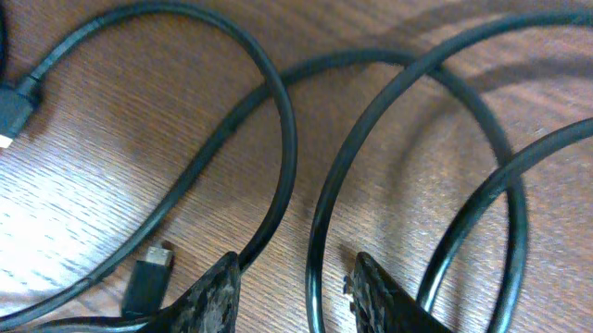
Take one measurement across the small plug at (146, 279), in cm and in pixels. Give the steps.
Real size ≈ 1.6 cm
Edges: (131, 274), (167, 286)
Apparent size = √((167 − 131)² + (286 − 274)²) = 38 px
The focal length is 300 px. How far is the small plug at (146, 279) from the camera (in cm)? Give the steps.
Distance = focal length × real size ÷ apparent size = 300 × 1.6 ÷ 38 = 12.6 cm
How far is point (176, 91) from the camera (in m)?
0.134
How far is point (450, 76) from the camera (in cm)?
11.7
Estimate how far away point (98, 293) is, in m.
0.142
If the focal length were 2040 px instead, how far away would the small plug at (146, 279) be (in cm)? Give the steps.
Distance = focal length × real size ÷ apparent size = 2040 × 1.6 ÷ 38 = 85.9 cm
